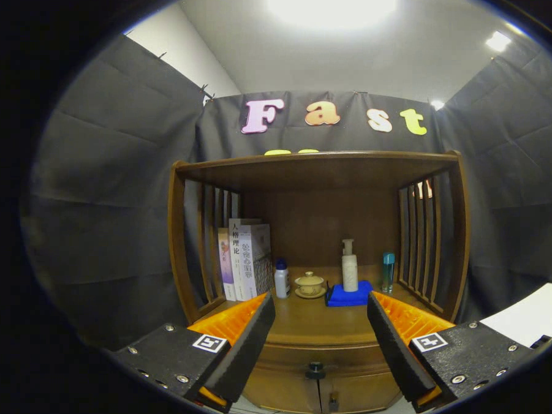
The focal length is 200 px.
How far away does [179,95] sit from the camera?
3.503ft

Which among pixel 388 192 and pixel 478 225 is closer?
pixel 388 192

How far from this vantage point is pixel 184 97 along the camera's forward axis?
1108 millimetres

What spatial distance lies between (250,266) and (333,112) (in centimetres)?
126.6

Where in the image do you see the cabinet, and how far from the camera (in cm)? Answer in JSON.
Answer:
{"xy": [314, 227], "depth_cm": 64.3}

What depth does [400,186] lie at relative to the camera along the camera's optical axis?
0.53 m

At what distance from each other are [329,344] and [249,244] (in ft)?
1.08

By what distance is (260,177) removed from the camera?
44.8cm

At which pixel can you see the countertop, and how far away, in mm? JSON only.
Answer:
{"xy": [314, 321], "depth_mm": 379}

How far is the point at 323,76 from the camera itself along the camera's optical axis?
213.0 centimetres

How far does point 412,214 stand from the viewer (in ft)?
1.50

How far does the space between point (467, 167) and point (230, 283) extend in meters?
1.38

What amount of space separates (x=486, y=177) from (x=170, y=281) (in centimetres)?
181.8

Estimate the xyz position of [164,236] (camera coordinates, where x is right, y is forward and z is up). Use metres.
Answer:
(-0.590, 0.918, -0.164)

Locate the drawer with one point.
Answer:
[320,364]

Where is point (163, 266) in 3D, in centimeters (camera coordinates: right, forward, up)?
(-59.6, 86.8, -33.0)

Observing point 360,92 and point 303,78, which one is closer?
point 360,92

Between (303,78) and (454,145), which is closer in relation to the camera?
(454,145)

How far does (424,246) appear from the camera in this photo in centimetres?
37.4

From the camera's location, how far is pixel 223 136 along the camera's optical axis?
48.59 inches
